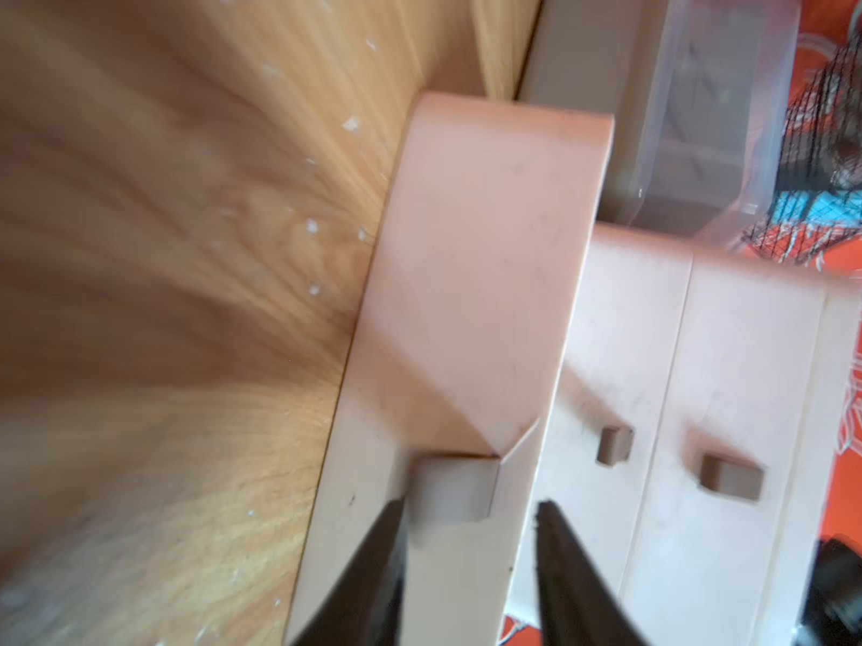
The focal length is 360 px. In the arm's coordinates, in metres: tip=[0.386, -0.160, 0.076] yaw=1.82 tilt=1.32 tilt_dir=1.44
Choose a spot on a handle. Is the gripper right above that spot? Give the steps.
Handle: pixel (454, 490)
Where the gripper would land: (273, 456)
Error right in the image ~ 0.011 m
Error up in the image ~ -0.017 m
Image right, in the arm's axes = (cos(yaw), sin(yaw)) = (cos(1.82), sin(1.82)) = (-0.247, 0.969)
Image up, in the arm's axes = (-sin(yaw), cos(yaw)) = (-0.969, -0.247)
Move = error right * image right + error up * image up = 0.011 * (-0.247, 0.969) + (-0.017) * (-0.969, -0.247) = (0.014, 0.015) m
Target = tip + move = (0.386, -0.160) + (0.014, 0.015) = (0.400, -0.145) m
Distance to move = sqrt(0.014**2 + 0.015**2) = 0.021 m
Lined up (within 0.02 m)? 0.021 >= 0.02, so no
